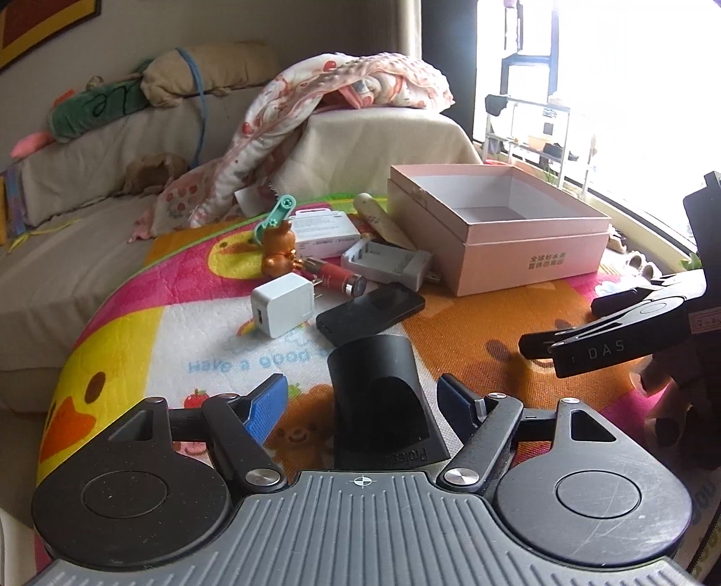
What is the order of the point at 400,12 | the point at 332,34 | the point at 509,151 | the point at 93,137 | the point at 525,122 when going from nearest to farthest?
the point at 400,12, the point at 93,137, the point at 332,34, the point at 525,122, the point at 509,151

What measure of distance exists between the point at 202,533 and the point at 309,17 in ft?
4.52

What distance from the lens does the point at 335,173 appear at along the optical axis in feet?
1.58

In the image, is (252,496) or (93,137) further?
(93,137)

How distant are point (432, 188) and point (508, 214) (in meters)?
0.12

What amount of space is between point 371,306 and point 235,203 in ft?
1.20

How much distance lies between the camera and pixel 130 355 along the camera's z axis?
0.21m

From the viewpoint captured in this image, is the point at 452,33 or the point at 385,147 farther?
the point at 452,33

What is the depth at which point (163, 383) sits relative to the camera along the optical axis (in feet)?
0.64

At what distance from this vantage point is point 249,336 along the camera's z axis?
9.29 inches

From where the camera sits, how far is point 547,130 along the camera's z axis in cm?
211.8

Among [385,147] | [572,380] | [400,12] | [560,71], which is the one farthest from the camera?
[560,71]

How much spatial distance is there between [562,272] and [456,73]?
3.028 ft

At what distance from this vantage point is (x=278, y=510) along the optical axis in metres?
0.05

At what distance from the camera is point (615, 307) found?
0.727 ft

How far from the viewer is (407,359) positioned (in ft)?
0.54

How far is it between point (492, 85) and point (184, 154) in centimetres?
298.5

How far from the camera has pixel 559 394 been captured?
0.19 meters

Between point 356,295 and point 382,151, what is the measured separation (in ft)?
1.00

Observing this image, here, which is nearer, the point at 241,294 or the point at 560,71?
the point at 241,294

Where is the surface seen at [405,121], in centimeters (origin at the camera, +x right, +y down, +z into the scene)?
(6.8, -26.6, 46.2)

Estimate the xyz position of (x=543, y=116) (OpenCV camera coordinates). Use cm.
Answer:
(139.8, -138.2, 203.1)

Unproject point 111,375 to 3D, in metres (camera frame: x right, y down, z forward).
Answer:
(-0.186, 0.058, 0.195)
